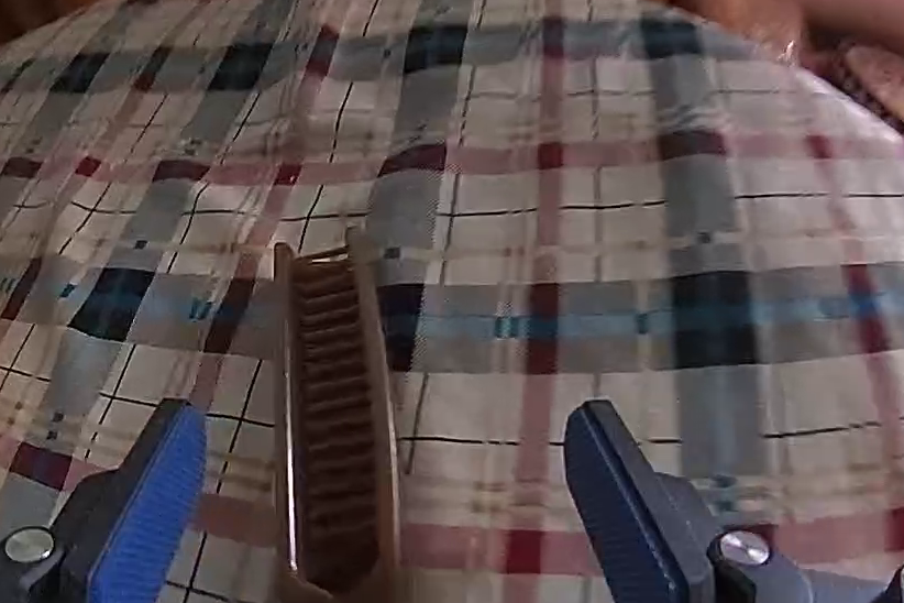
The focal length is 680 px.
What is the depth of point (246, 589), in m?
0.127
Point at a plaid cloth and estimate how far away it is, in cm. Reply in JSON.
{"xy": [596, 195], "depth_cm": 17.5}
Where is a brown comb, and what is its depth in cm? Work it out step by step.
Position in the image: (333, 403)
Edges: (278, 442), (393, 442)
Size in pixels = 393 - 278 = 115 px
True size: about 2.4 cm
Depth = focal length * true size / size in pixels = 680 * 2.4 / 115 = 14.2 cm
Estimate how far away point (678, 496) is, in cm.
8.4
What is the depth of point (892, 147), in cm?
15.7
